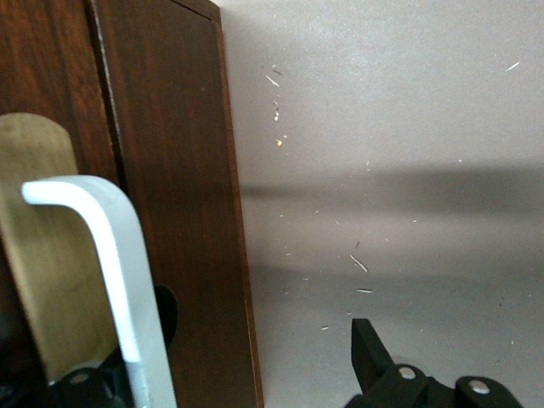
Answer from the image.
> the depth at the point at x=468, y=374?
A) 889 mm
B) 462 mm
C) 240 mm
C)
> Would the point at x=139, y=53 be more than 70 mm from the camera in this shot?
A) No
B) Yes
B)
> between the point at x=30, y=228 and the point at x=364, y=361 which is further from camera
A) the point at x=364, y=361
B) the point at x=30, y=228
A)
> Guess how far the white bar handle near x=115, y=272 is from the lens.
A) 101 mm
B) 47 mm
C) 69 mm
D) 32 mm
A)
